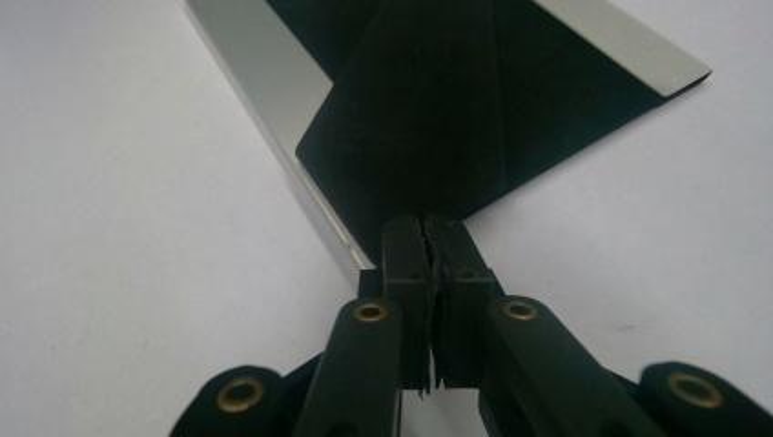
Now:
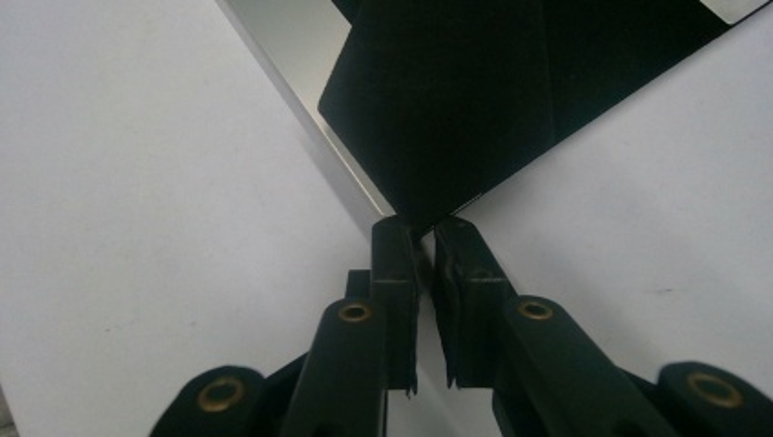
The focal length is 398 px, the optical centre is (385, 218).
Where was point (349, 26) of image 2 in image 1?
[330, 85]
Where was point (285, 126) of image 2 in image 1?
[264, 165]
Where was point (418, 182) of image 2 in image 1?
[385, 218]
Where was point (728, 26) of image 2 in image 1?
[664, 98]
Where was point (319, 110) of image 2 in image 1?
[296, 152]
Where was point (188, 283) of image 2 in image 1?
[149, 304]
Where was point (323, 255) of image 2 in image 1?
[288, 282]
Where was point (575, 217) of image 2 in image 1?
[535, 255]
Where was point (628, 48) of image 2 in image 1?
[578, 111]
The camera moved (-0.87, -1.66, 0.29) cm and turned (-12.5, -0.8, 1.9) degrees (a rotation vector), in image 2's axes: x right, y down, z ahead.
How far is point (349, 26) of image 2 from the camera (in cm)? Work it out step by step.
Same point in image 1: (330, 85)
Lens distortion: small
With the camera's turn undone = (330, 85) rotated by (12.5, 0.8, -1.9) degrees = (324, -18)
Parallax in y = -18 - 26 = -44 px
Pixels from centre = -18 - 218 = -236 px
Depth = (focal length * move down - pixels from centre * move ahead) / parallax = (398 * (-1.66) - (-236) * 0.29) / (-44) = (-660.68 - (-68.44)) / (-44) = -592.24 / (-44) = 13.5 cm
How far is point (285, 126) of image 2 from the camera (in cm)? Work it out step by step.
Same point in image 1: (264, 165)
Lens distortion: small
With the camera's turn undone = (264, 165) rotated by (12.5, 0.8, -1.9) degrees = (260, 77)
Parallax in y = 77 - 126 = -49 px
Pixels from centre = 77 - 218 = -141 px
Depth = (focal length * move down - pixels from centre * move ahead) / parallax = (398 * (-1.66) - (-141) * 0.29) / (-49) = (-660.68 - (-40.89)) / (-49) = -619.79 / (-49) = 12.6 cm
